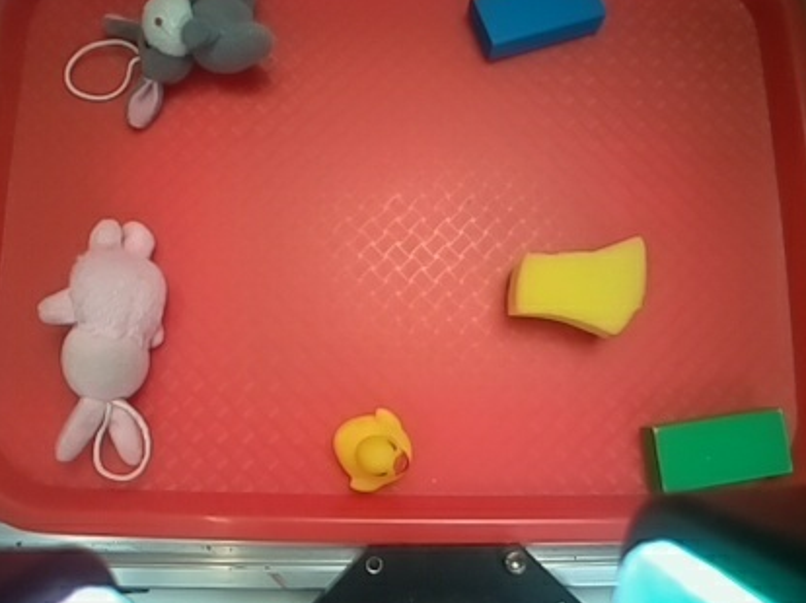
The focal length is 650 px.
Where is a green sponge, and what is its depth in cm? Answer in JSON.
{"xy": [719, 450], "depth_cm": 27.9}
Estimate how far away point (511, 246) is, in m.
0.30
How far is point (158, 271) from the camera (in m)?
0.28
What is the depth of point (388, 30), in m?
0.30
